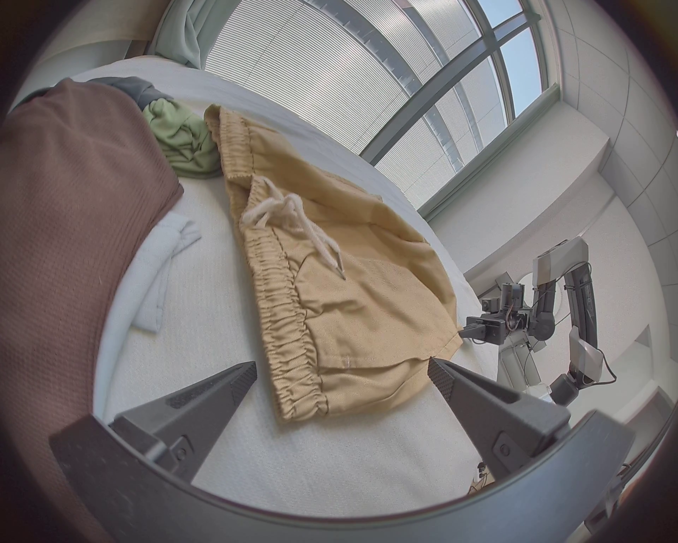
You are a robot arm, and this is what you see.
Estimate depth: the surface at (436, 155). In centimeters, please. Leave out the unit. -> 142.0
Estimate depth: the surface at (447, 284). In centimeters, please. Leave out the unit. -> 32.1
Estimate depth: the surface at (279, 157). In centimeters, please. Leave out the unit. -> 15.6
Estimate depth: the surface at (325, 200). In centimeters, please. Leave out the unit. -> 20.3
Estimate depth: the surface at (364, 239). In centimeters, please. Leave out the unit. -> 27.6
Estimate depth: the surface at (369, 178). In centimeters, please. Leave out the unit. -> 74.2
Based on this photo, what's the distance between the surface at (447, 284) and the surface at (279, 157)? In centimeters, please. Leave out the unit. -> 34.2
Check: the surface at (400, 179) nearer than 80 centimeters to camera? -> no
